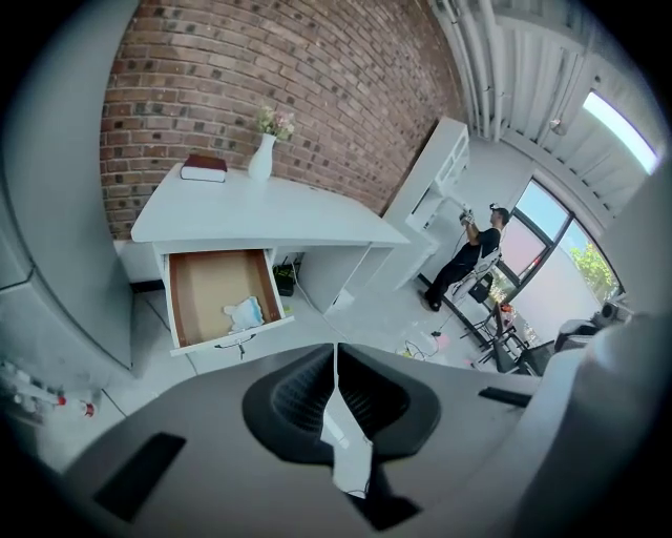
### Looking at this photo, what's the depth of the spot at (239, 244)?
About 0.37 m from the camera.

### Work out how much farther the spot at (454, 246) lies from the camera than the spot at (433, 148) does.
It's 1.02 m farther away.

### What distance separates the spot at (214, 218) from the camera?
Looks like 0.34 m.

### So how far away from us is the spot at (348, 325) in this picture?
It's 1.29 m away.

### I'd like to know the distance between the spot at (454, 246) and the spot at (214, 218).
3.02 m or so.

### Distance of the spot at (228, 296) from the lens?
Estimated at 0.47 m.

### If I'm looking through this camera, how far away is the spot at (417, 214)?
About 2.19 m.

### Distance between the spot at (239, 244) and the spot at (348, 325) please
Approximately 1.12 m.

